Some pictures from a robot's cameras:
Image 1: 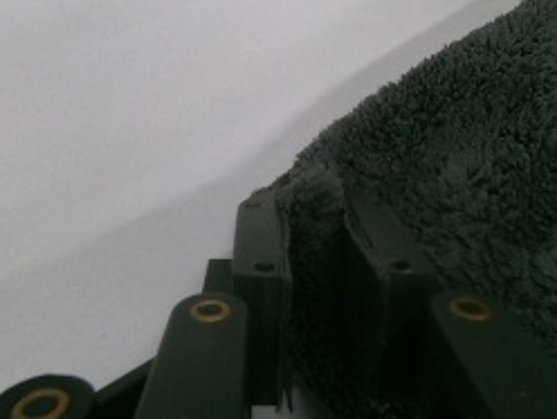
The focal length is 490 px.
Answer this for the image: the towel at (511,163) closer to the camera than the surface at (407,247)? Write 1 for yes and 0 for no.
0

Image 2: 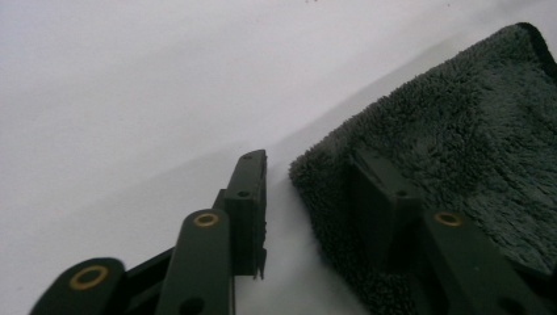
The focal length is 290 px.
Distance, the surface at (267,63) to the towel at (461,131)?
9.2 centimeters

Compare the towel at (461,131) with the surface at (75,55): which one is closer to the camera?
the towel at (461,131)

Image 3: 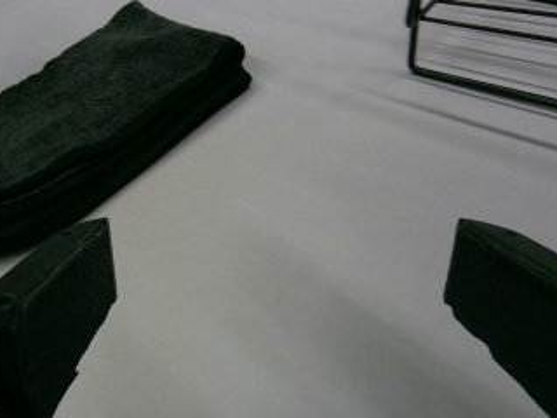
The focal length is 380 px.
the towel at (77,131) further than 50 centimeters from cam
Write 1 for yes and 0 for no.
0

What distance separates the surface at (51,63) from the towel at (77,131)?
10.5 centimeters

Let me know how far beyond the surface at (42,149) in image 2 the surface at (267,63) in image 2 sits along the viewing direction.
3.5 centimeters

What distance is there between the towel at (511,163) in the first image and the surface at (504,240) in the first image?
1.7 centimeters

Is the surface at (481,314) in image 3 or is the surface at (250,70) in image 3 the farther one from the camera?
the surface at (250,70) in image 3

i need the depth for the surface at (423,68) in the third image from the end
10.4 centimeters

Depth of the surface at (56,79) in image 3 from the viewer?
25.7 centimeters

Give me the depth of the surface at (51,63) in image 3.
27.4 centimeters

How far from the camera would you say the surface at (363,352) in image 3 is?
13.9 centimeters

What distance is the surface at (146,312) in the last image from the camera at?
16.1 centimeters

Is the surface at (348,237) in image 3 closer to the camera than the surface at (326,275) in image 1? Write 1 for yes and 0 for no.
0

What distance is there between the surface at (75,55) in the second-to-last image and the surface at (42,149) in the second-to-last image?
4.7 centimeters

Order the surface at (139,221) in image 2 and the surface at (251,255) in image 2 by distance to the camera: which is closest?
the surface at (251,255) in image 2

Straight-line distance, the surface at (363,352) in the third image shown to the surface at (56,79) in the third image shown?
26.6 centimeters

